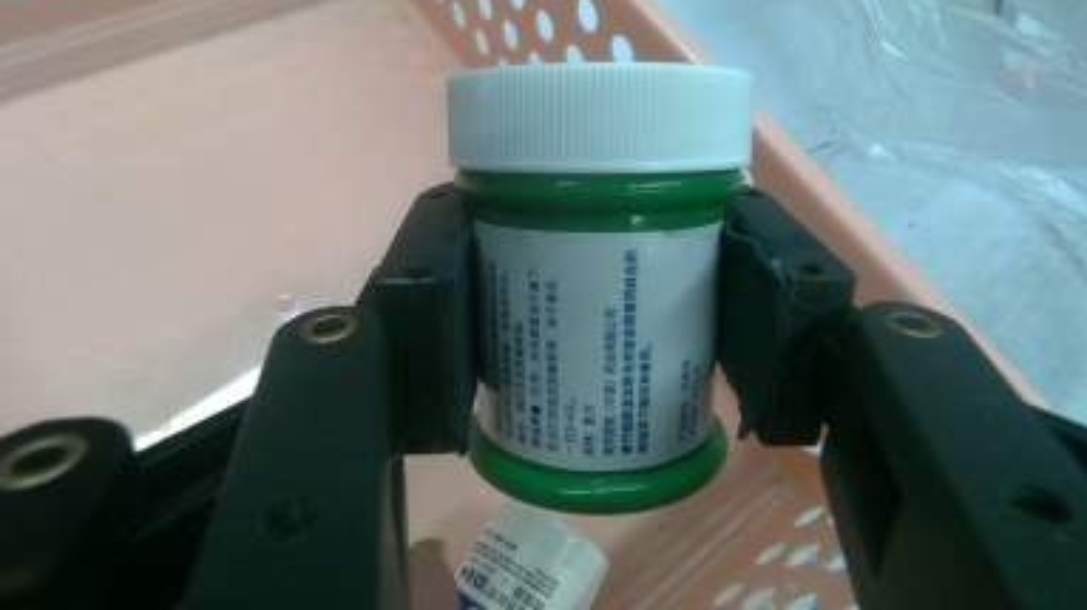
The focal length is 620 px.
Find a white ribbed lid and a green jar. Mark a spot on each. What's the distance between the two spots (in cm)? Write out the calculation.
White ribbed lid: pixel (546, 117), depth ≈ 8.2 cm
Green jar: pixel (600, 148), depth ≈ 8.1 cm
Difference across the image ≈ 0.8 cm
Depth difference = 8.2 − 8.1 = 0.1 cm
Distance = √(difference across the image² + depth difference²) = √(0.8² + 0.1²) = 0.8 cm
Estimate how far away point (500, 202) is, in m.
0.09
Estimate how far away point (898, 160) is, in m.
0.25
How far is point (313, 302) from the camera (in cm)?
18.6
